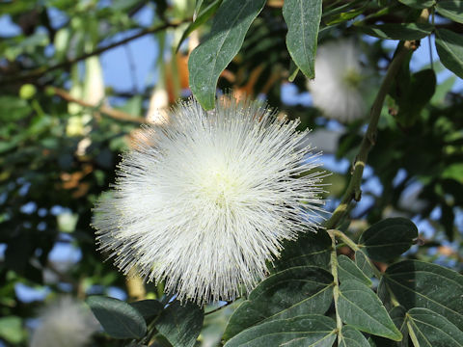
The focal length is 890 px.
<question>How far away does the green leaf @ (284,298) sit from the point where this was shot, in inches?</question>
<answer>10.1 in.</answer>
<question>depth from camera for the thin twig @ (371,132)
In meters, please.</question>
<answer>0.302 m.</answer>
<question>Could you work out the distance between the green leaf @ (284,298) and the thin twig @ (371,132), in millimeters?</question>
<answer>75 mm.</answer>
